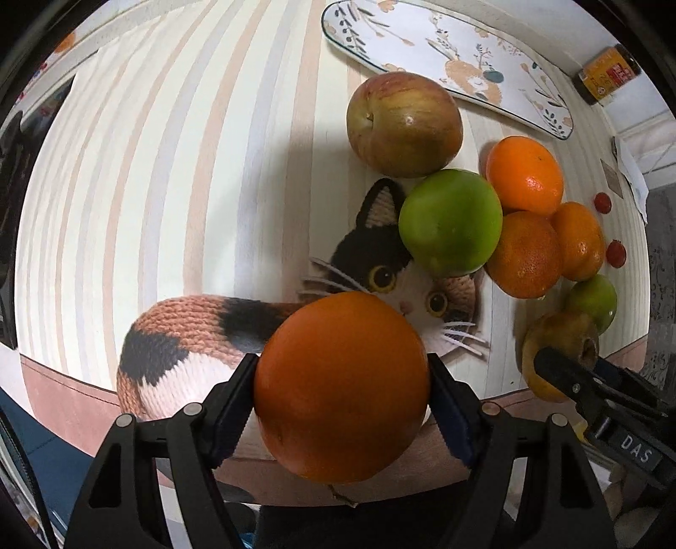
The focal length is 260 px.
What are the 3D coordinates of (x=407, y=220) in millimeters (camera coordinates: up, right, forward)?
(33, 34, 124)

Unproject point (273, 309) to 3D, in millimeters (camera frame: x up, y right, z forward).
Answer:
(-12, -36, 139)

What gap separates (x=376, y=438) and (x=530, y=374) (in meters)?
0.132

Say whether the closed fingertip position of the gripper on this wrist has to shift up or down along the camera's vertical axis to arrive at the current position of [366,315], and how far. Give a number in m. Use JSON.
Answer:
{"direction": "up", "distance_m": 0.025}

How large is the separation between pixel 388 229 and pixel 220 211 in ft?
0.329

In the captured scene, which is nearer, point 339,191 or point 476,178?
point 476,178

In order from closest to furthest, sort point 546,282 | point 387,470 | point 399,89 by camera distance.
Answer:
point 399,89 < point 546,282 < point 387,470

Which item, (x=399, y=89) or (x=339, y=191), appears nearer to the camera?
(x=399, y=89)

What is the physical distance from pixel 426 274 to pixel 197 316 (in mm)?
138

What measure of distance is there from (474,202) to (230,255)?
0.132 meters

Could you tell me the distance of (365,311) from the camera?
0.088m

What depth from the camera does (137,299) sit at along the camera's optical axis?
0.129m

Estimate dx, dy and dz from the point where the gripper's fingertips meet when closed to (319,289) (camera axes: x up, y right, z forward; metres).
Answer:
(0.034, -0.011, 0.012)

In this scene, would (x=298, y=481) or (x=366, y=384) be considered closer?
(x=366, y=384)

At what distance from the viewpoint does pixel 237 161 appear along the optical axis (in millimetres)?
141

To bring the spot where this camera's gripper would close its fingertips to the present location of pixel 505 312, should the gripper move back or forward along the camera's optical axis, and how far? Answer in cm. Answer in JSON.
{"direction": "forward", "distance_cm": 2.5}

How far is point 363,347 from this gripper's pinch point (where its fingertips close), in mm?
56

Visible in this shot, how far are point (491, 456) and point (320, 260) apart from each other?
12.3 cm

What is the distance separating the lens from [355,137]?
0.125 meters

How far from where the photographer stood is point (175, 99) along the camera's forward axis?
136mm

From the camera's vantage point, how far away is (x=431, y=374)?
9.1 centimetres

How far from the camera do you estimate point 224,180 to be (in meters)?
0.139

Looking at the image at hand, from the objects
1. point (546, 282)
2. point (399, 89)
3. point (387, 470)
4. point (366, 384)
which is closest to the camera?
point (366, 384)

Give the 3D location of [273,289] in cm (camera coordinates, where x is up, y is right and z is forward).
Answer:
(-0.2, -3.6, 14.0)

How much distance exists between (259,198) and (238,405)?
0.372 ft

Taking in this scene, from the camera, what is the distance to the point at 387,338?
83mm

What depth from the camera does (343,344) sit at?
0.255 ft
